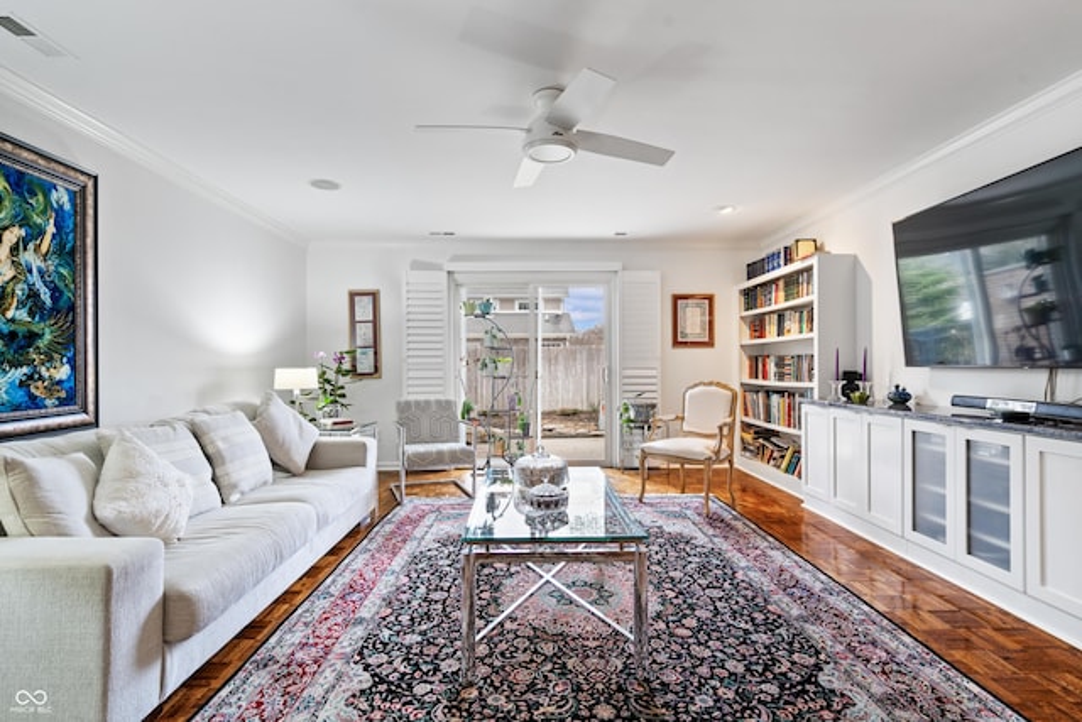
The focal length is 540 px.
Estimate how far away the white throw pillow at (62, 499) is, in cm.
188.9
